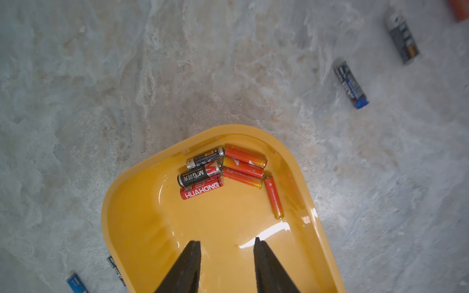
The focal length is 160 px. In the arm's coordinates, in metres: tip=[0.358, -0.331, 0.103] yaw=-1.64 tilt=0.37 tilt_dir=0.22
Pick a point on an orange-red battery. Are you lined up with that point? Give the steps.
Orange-red battery: pixel (237, 153)
Spot straight below the gripper: (237, 191)
Gap right in the image ≈ -0.001 m
Gap up in the image ≈ 0.040 m
Image right, in the arm's axes = (cos(yaw), sin(yaw)) = (cos(-1.64), sin(-1.64)) = (-0.069, -0.998)
Image up, in the arm's axes = (-sin(yaw), cos(yaw)) = (0.998, -0.069)
Move = gap right · image right + gap up · image up = -0.001 · (-0.069, -0.998) + 0.040 · (0.998, -0.069) = (0.040, -0.002) m
Target = tip + move = (0.358, -0.331) + (0.040, -0.002) = (0.398, -0.333) m
Distance to move = √(0.040² + (-0.002)²) = 0.040 m
Lined up (within 0.02 m)? 0.040 ≥ 0.02, so no
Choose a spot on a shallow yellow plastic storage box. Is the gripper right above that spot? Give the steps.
Shallow yellow plastic storage box: pixel (150, 222)
Spot straight below the gripper: (237, 191)
Gap right in the image ≈ -0.090 m
Gap up in the image ≈ -0.028 m
Image right, in the arm's axes = (cos(yaw), sin(yaw)) = (cos(-1.64), sin(-1.64)) = (-0.069, -0.998)
Image up, in the arm's axes = (-sin(yaw), cos(yaw)) = (0.998, -0.069)
Move = gap right · image right + gap up · image up = -0.090 · (-0.069, -0.998) + (-0.028) · (0.998, -0.069) = (-0.022, 0.092) m
Target = tip + move = (0.358, -0.331) + (-0.022, 0.092) = (0.336, -0.239) m
Distance to move = √((-0.022)² + 0.092²) = 0.095 m
Lined up (within 0.02 m)? 0.095 ≥ 0.02, so no
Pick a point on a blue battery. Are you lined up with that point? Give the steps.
Blue battery: pixel (74, 281)
Spot straight below the gripper: (237, 191)
Gap right in the image ≈ -0.222 m
Gap up in the image ≈ -0.128 m
Image right, in the arm's axes = (cos(yaw), sin(yaw)) = (cos(-1.64), sin(-1.64)) = (-0.069, -0.998)
Image up, in the arm's axes = (-sin(yaw), cos(yaw)) = (0.998, -0.069)
Move = gap right · image right + gap up · image up = -0.222 · (-0.069, -0.998) + (-0.128) · (0.998, -0.069) = (-0.112, 0.230) m
Target = tip + move = (0.358, -0.331) + (-0.112, 0.230) = (0.246, -0.101) m
Distance to move = √((-0.112)² + 0.230²) = 0.256 m
Lined up (within 0.02 m)? 0.256 ≥ 0.02, so no
